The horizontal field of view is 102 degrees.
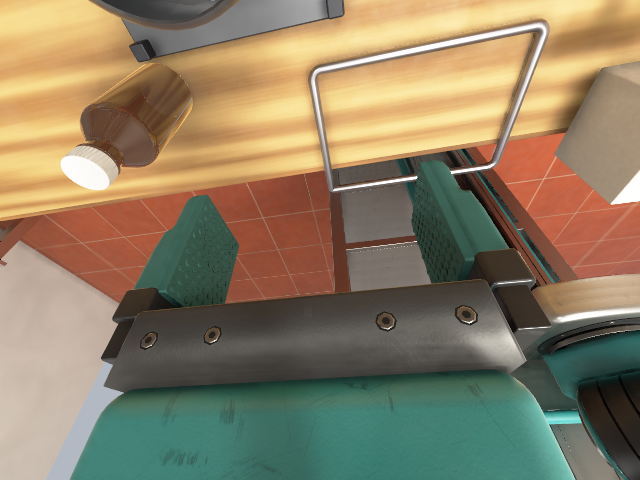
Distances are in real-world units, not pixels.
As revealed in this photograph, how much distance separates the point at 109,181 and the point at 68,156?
1.16 inches

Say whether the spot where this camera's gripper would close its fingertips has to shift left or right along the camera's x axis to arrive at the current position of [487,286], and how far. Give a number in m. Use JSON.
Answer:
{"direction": "right", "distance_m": 0.042}

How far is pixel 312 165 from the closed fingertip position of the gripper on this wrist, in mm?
307

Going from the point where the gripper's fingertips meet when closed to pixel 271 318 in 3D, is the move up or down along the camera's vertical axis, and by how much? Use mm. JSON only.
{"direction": "down", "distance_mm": 35}

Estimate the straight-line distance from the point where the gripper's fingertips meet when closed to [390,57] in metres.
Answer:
0.271

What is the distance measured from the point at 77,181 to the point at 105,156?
0.108ft

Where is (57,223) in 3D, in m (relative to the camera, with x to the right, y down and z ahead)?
(-1.536, -0.097, 1.535)

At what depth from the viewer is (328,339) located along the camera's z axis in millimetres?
61

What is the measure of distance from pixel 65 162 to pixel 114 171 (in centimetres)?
3.1

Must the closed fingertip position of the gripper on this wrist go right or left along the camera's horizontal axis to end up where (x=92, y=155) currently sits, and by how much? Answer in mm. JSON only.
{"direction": "left", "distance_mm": 181}

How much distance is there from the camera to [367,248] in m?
0.718

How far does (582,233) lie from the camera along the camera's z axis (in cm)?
166.6

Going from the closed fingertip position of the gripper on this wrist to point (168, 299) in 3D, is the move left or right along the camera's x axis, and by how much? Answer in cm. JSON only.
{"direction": "left", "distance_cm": 5.1}

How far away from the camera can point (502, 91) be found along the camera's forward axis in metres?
0.341

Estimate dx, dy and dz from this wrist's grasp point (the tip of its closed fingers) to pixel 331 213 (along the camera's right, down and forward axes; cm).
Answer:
(3.8, -6.8, 69.6)

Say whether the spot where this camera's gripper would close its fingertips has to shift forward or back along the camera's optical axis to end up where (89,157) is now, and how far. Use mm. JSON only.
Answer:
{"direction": "forward", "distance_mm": 79}

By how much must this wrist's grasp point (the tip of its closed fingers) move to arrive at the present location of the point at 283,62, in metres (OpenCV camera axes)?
(-0.041, -0.197, 0.183)

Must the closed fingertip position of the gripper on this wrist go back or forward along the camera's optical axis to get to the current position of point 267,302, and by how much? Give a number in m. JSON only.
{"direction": "back", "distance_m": 0.060}

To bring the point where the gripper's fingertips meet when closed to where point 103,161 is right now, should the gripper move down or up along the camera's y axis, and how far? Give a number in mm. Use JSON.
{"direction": "up", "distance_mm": 50}

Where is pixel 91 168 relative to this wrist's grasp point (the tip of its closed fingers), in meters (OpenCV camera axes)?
(-0.183, -0.043, 0.082)
